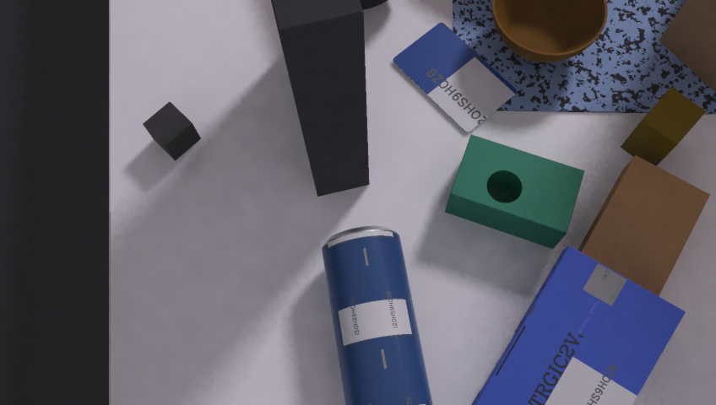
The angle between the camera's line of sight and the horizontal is 70 degrees.
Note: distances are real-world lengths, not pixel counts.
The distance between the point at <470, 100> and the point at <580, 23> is 10.5 cm.
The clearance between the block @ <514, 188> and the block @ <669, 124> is 5.3 cm.
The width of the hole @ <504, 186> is 2.4 cm.
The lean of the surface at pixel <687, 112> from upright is 90 degrees.
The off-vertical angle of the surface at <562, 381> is 77 degrees.
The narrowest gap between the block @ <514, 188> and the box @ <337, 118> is 5.9 cm.
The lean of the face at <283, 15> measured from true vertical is 90 degrees.
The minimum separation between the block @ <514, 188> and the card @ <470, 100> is 1.9 cm.
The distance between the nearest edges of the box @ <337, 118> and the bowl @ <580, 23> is 11.7 cm.
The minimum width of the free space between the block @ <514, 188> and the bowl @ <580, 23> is 7.5 cm.
